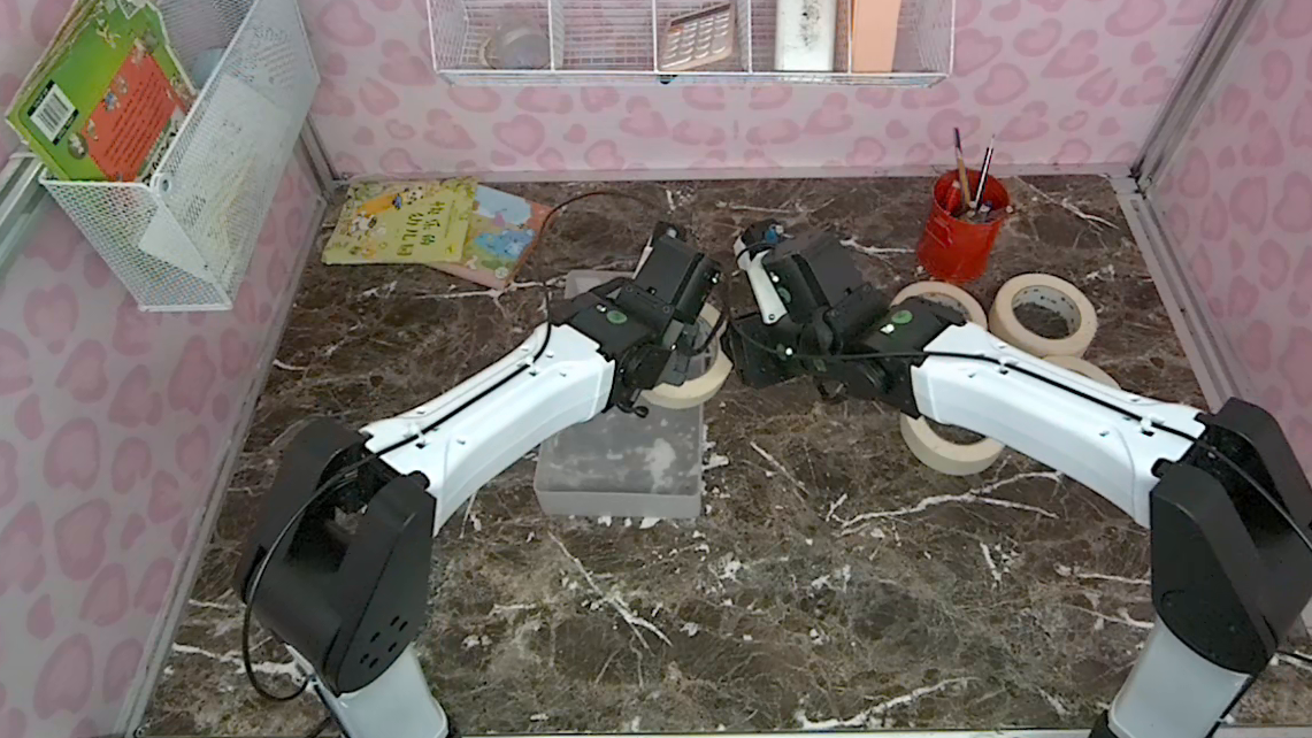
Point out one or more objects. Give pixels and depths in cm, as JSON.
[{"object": "aluminium corner frame post", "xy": [1138, 185], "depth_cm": 125.0}, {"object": "white paper booklet", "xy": [214, 229], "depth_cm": 72.6}, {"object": "yellow green children's book", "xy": [431, 223], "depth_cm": 118.0}, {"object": "red metal pencil bucket", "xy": [960, 224], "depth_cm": 103.6}, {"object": "white mesh side basket", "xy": [188, 238], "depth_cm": 73.8}, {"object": "clear round container", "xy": [516, 45], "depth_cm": 94.4}]
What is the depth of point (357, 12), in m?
1.071
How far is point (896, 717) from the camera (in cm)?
79.0
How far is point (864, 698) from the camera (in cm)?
80.2
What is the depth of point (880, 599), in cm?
85.9
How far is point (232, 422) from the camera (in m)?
1.046
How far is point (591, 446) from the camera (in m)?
0.964
